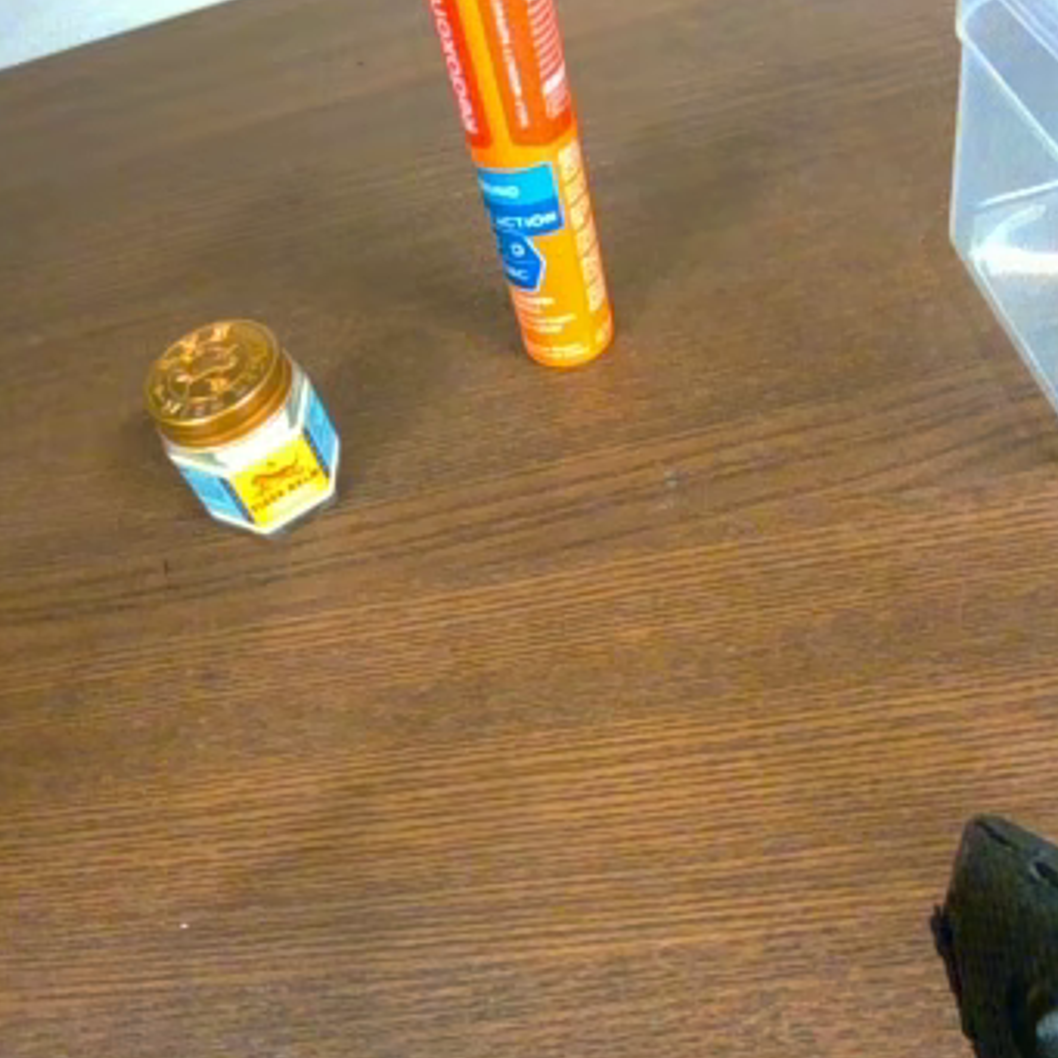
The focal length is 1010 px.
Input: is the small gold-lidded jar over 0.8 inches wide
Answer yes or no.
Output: yes
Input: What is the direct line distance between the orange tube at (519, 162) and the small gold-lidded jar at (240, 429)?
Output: ~3.9 inches
